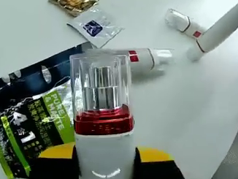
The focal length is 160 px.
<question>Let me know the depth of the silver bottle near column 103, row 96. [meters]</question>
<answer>I'd say 0.087 m.</answer>
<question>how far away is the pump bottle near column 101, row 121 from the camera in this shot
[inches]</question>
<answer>Roughly 3.4 in from the viewpoint.</answer>
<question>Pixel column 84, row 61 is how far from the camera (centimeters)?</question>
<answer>8.5 cm from the camera.</answer>
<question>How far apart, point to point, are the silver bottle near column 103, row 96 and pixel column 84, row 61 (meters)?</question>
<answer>Around 0.022 m, point to point.</answer>
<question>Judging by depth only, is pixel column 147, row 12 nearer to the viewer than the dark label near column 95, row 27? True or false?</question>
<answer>False</answer>
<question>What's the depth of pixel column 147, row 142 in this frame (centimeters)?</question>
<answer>I'd say 18.1 cm.</answer>
